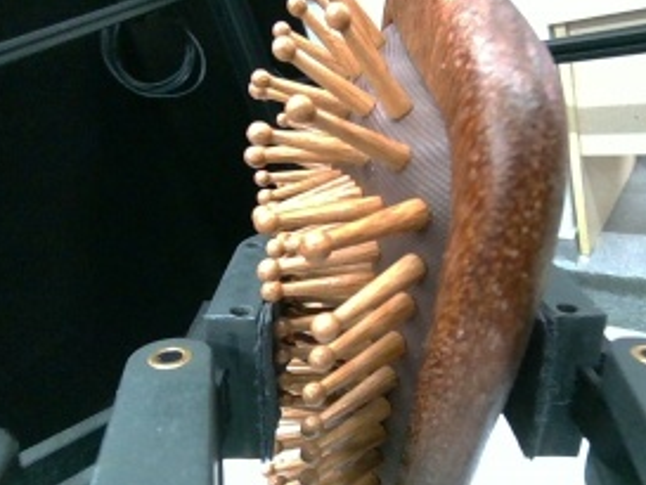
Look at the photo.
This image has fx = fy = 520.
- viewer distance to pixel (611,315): 127.1 centimetres
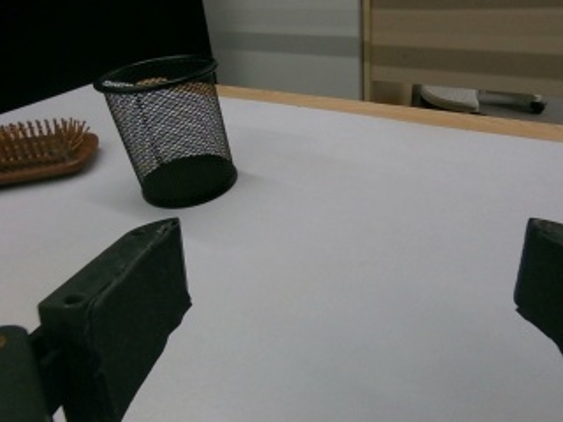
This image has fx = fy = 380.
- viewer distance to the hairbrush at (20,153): 40.3 centimetres
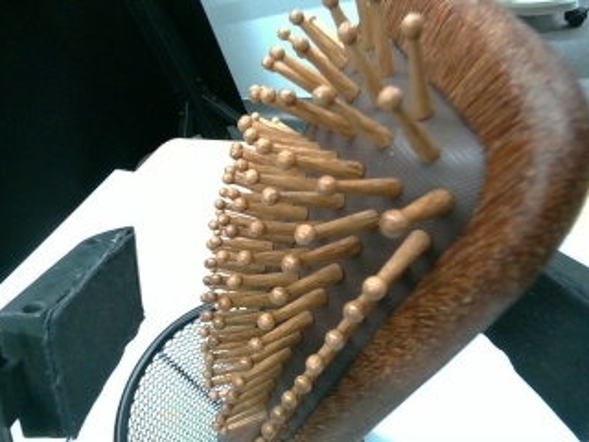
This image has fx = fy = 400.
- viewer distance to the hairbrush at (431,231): 5.2 centimetres
